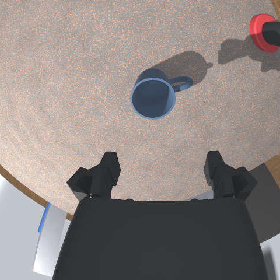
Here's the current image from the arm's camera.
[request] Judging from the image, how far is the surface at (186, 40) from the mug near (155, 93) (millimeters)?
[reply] 122
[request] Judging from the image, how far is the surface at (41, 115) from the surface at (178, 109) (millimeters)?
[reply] 362
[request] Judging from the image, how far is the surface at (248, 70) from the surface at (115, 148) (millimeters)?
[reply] 381
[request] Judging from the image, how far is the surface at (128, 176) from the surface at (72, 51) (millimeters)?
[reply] 389
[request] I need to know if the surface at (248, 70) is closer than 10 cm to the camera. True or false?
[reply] false
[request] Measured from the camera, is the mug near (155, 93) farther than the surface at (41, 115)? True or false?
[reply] false
